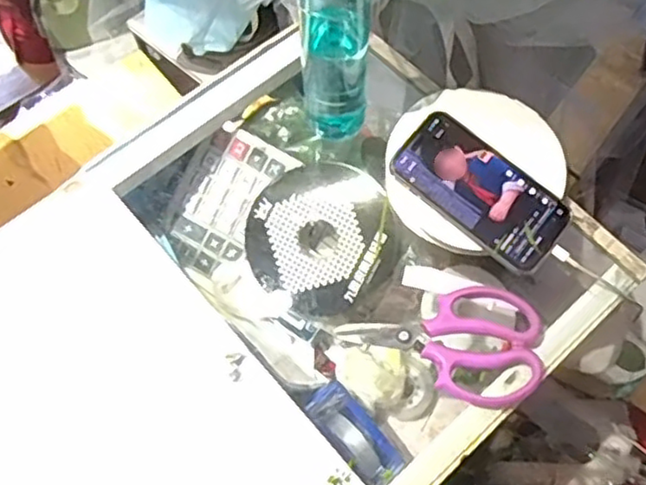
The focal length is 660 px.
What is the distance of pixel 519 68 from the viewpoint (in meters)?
0.681

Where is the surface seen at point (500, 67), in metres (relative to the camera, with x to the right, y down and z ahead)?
(0.185, -0.182, 0.682)

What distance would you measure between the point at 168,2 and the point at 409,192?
74.4 cm

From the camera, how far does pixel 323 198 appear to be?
2.046ft

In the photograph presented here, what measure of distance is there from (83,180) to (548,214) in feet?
1.330

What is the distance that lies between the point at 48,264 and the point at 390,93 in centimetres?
37.1

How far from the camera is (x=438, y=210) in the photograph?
54.2 cm

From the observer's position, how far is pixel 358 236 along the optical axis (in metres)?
0.608

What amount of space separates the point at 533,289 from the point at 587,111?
997mm

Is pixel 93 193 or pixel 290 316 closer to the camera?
pixel 93 193

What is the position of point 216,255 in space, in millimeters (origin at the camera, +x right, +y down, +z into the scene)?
(-111, 14, 679)

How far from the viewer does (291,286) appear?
631mm

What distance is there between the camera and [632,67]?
1526 mm

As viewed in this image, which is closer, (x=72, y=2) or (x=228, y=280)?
(x=228, y=280)

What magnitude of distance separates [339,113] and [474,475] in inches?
31.97

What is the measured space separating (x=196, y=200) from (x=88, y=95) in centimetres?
74.5

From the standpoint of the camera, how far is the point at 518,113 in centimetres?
58.3

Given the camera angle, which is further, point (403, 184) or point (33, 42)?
point (33, 42)

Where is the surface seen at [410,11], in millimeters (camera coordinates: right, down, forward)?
(88, -232, 659)

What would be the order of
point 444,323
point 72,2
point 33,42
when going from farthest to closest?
point 33,42 > point 72,2 > point 444,323

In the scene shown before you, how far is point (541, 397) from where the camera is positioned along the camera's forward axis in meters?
1.152

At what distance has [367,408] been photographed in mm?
625

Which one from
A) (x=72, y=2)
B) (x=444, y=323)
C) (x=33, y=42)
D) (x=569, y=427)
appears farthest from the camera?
(x=33, y=42)
